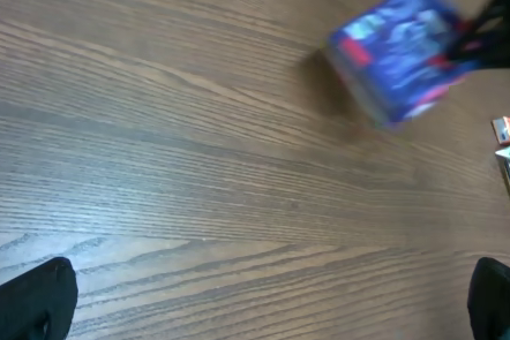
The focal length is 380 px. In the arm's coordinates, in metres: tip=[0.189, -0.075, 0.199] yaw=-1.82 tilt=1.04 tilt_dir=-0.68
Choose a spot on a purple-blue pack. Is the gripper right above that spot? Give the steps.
Purple-blue pack: at (385, 48)
Where the gripper would land: (79, 303)
Error right in the image ≈ 0.228 m
Error up in the image ≈ 0.255 m
Image right, in the arm's axes = (cos(yaw), sin(yaw)) = (cos(-1.82), sin(-1.82)) = (-0.247, -0.969)
Image up, in the arm's axes = (-sin(yaw), cos(yaw)) = (0.969, -0.247)
Move = error right × image right + error up × image up = 0.228 × (-0.247, -0.969) + 0.255 × (0.969, -0.247) = (0.191, -0.284) m
New position = tip + move = (0.189, -0.075) + (0.191, -0.284) = (0.380, -0.359) m
Distance to move = √(0.191² + (-0.284)²) = 0.342 m
Lined up (within 0.02 m)? 0.342 ≥ 0.02, so no
